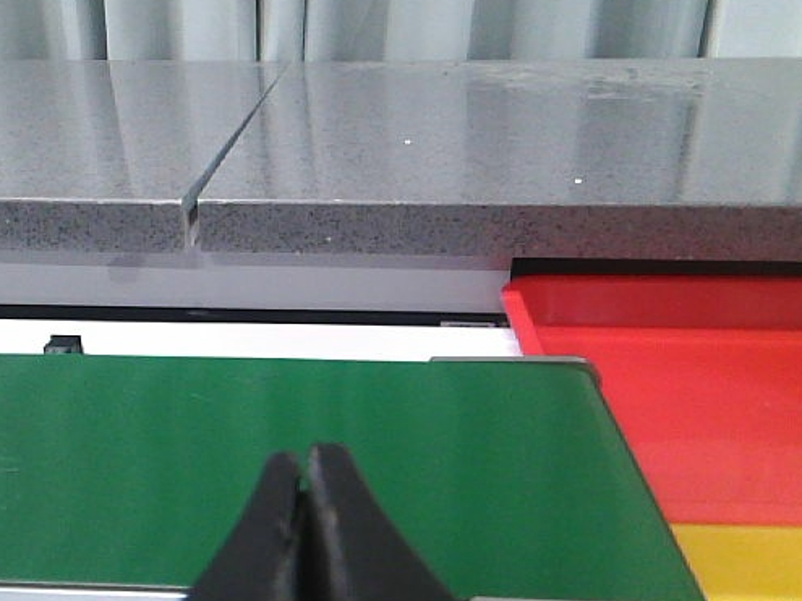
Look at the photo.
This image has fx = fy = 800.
Relative to the end effector, the yellow tray at (767,590) falls on the right.
Along the tool axis, the yellow tray at (767,590) sits beyond the tool tip by 0.18 meters.
Along the camera's viewing axis, the red tray at (694,394) is 0.49 meters out.
In the photo, the red tray at (694,394) is found to the right of the gripper.
The gripper, to aim squarely at the yellow tray at (767,590), must move in the image down.
